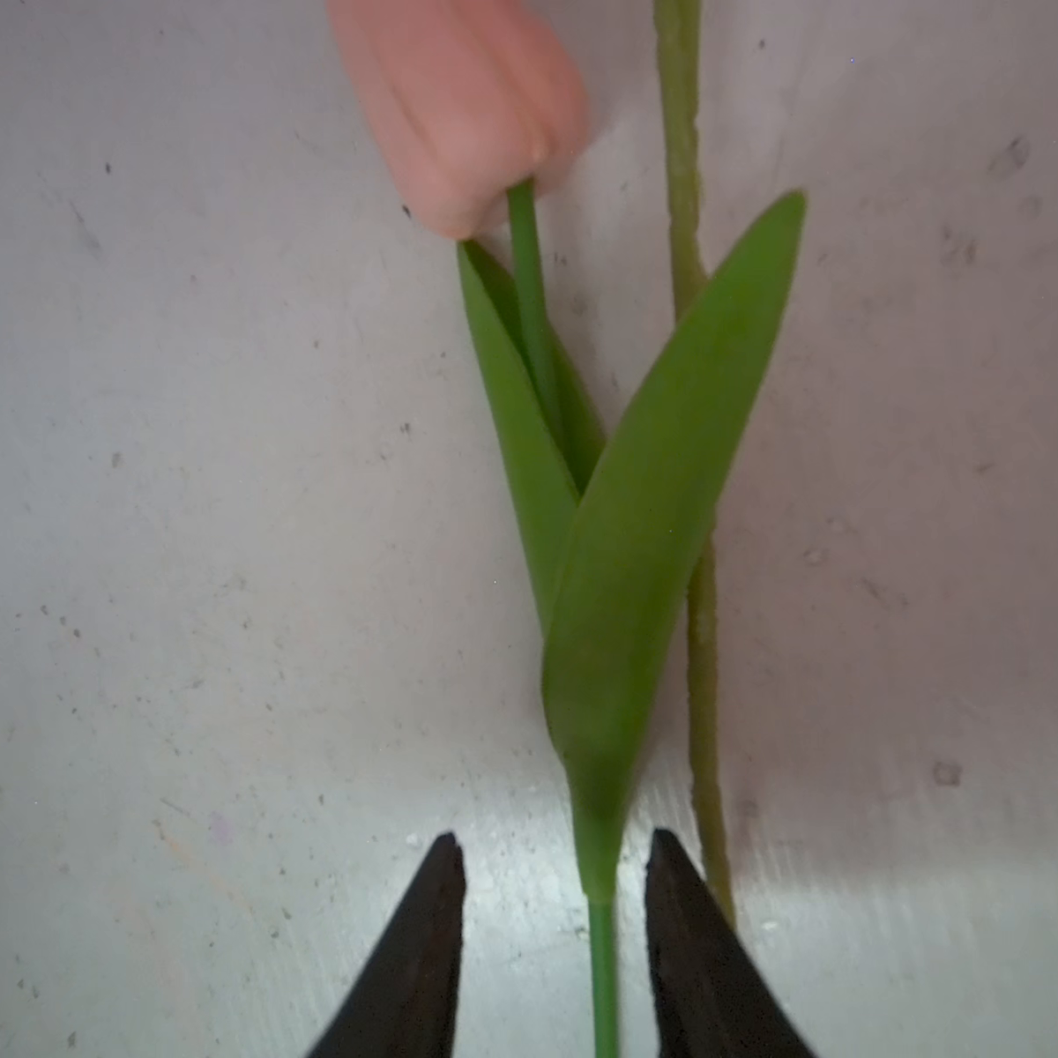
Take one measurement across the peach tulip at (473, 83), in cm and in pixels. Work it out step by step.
Real size ≈ 3.3 cm
Edge pixels: (371, 130), (560, 44)
Apparent size = √((560 − 371)² + (130 − 44)²) = 208 px
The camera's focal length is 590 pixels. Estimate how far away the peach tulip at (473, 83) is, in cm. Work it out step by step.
Distance = focal length × real size ÷ apparent size = 590 × 3.3 ÷ 208 = 9.4 cm
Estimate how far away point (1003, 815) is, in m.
0.105
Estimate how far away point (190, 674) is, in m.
0.144
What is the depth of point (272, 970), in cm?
14.4
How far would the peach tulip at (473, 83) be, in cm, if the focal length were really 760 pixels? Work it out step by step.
Distance = focal length × real size ÷ apparent size = 760 × 3.3 ÷ 208 = 12.1 cm
